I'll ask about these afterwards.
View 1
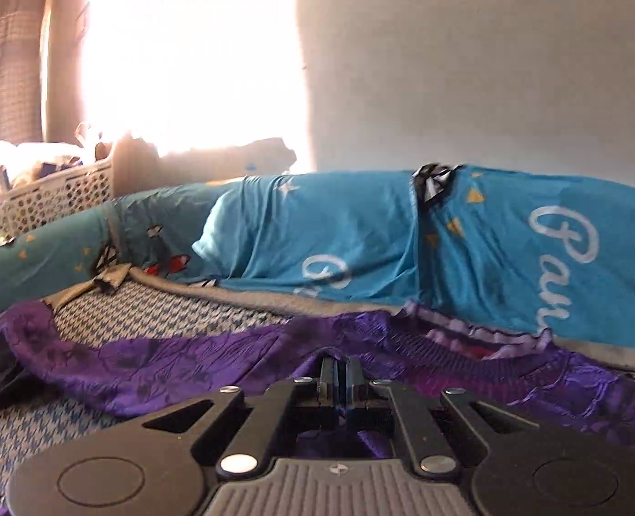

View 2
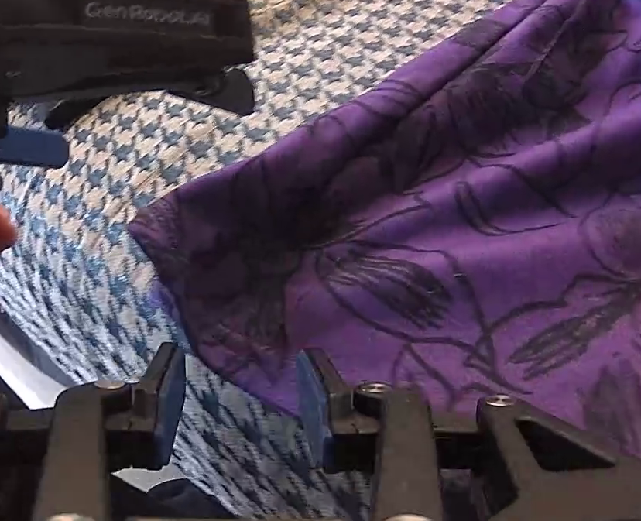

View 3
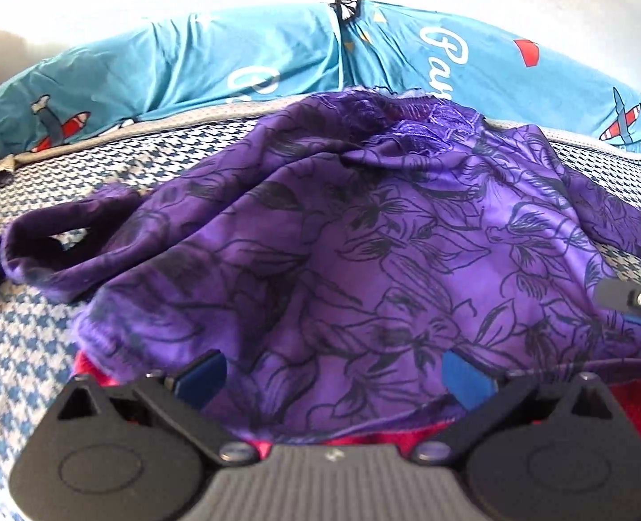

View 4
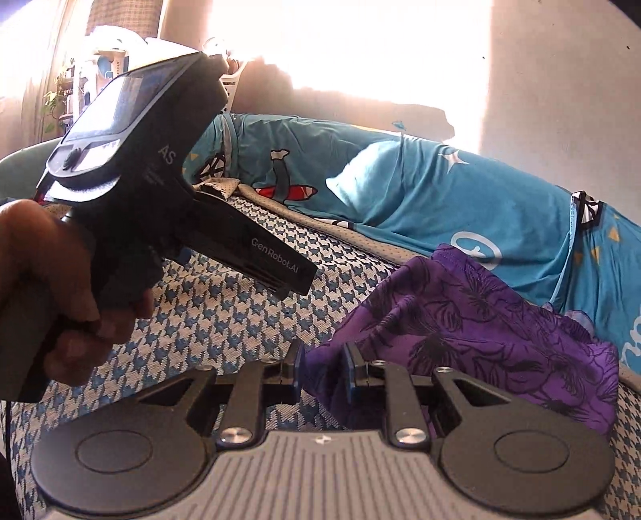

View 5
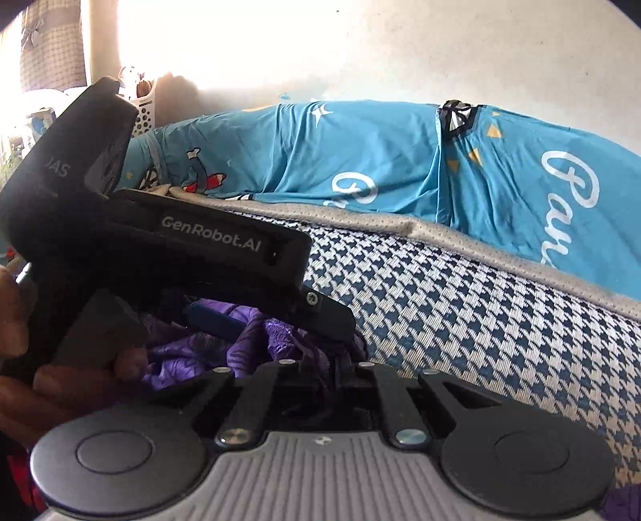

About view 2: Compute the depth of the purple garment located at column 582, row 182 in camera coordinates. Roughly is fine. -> 20 centimeters
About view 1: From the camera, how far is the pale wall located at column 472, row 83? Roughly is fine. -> 37 centimeters
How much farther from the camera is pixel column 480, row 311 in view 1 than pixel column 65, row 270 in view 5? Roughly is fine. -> 25 centimeters
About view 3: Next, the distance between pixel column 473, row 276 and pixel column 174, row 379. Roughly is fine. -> 20 centimeters
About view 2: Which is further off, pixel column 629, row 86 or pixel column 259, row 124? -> pixel column 259, row 124
